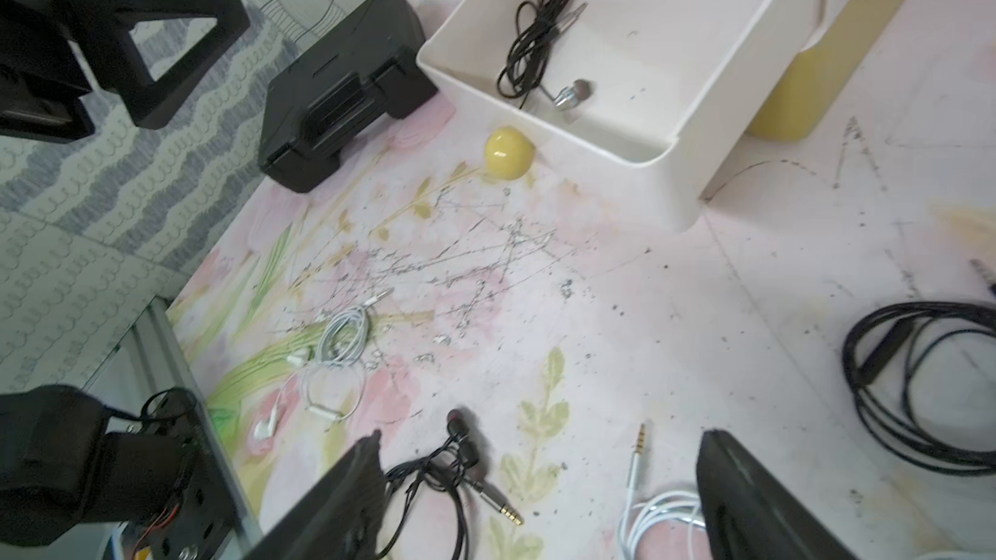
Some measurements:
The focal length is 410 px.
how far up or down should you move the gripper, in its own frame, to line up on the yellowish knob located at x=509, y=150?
Up by 2.0 cm
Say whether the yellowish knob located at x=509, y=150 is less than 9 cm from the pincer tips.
No
